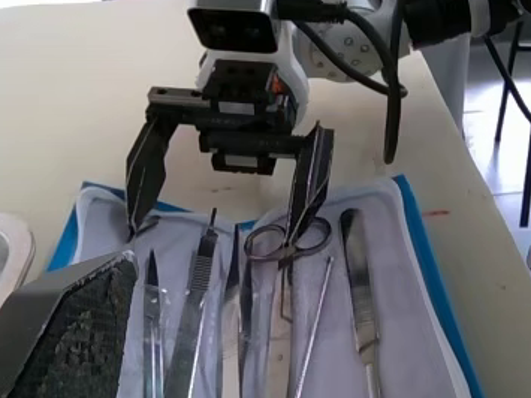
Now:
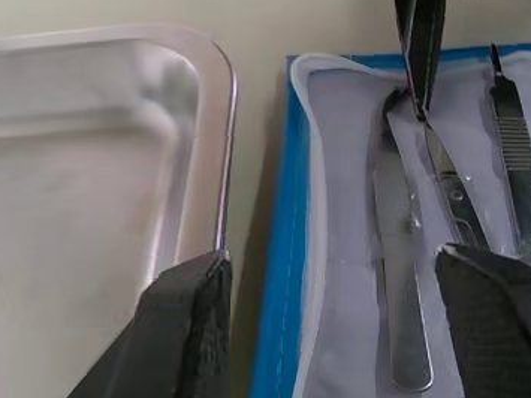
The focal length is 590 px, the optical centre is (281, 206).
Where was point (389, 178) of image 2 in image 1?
hidden
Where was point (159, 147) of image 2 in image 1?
out of view
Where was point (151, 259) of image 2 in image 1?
out of view
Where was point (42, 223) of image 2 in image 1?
out of view
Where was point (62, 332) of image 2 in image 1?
out of view
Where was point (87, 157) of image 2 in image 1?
out of view
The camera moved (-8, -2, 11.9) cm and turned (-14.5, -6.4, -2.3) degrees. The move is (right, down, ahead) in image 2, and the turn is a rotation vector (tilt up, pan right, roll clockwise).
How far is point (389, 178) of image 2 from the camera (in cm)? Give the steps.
In image 1: hidden, so can't triangulate
Depth by eye ≈ 17.9 cm
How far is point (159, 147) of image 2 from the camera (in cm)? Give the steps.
In image 1: out of view, so can't triangulate
Depth by eye ≈ 20.6 cm
